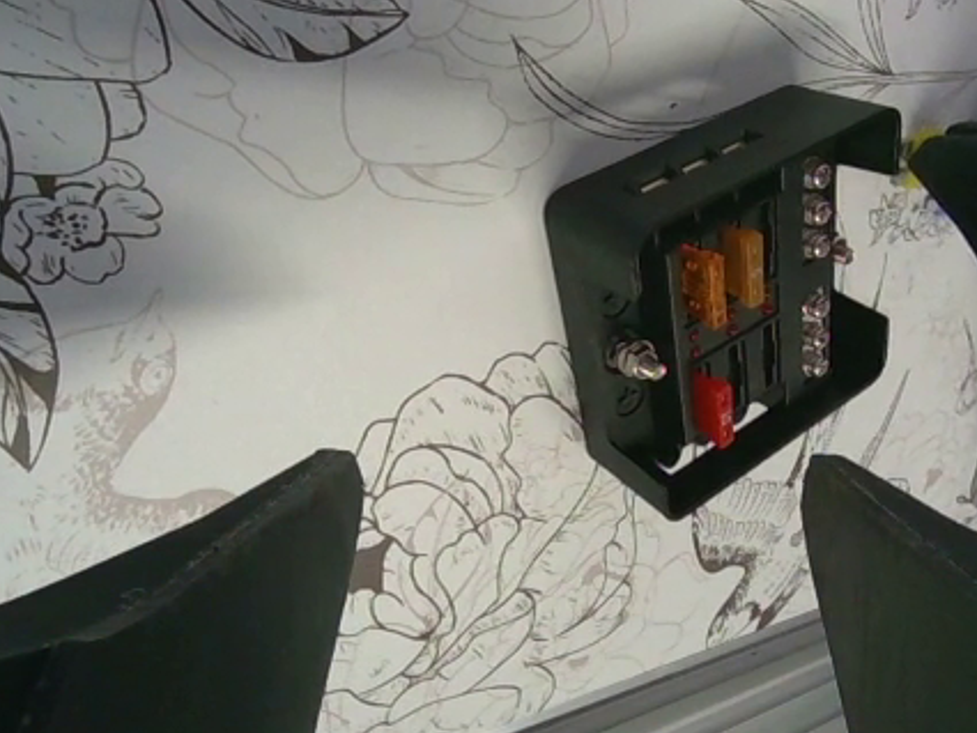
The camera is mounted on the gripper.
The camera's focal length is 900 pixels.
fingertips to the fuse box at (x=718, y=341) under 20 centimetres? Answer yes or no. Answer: Yes
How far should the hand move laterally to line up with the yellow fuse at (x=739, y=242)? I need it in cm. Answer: Right by 4.0 centimetres
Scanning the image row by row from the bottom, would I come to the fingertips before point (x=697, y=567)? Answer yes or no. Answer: No
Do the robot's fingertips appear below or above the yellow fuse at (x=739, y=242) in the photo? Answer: Below
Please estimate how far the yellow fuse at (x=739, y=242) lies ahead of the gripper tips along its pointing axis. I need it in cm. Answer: 7.1 centimetres
